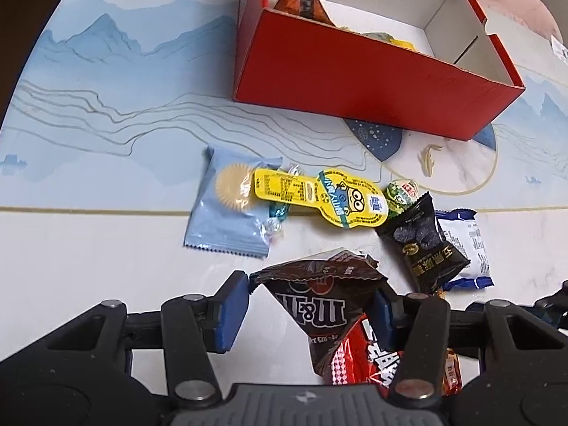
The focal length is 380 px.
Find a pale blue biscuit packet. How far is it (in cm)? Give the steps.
Position in the image: (227, 218)
Endpoints: (198, 196), (269, 208)
Span in pixels = sqrt((269 - 198)**2 + (208 - 196)**2) = 72 px
True span ~ 5.4 cm
Distance from the camera = focal length * true span / span in pixels = 380 * 5.4 / 72 = 28.5 cm
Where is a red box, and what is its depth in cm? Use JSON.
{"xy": [294, 62], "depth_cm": 29.3}
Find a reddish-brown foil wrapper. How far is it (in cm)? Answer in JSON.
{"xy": [358, 361], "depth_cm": 23.2}
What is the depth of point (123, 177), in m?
0.267
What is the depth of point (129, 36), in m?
0.329
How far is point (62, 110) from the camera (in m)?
0.271
